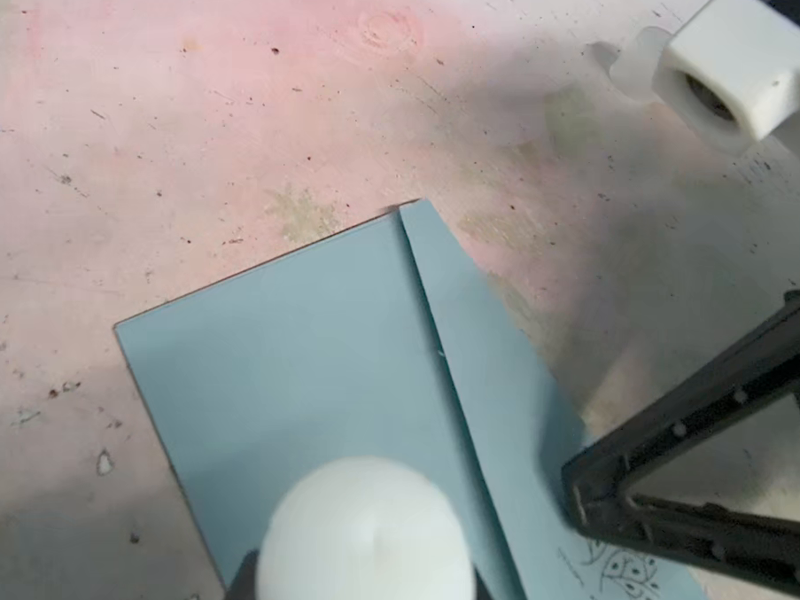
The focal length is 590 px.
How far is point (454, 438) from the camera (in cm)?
16.8
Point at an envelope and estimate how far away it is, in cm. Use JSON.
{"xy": [359, 347], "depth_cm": 17.5}
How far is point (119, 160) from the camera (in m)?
0.19
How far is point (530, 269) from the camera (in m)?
0.21
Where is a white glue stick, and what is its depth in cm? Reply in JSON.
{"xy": [365, 569], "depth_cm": 7.0}
